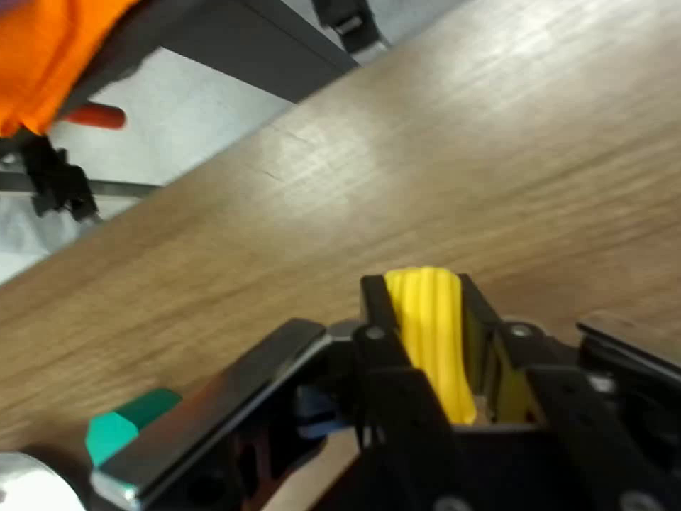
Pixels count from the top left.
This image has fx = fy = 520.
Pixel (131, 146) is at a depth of 1122 mm.
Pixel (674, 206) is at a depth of 212 mm.
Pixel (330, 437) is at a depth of 278 mm.
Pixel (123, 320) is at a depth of 317 mm.
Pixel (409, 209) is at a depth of 249 mm.
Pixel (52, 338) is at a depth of 340 mm.
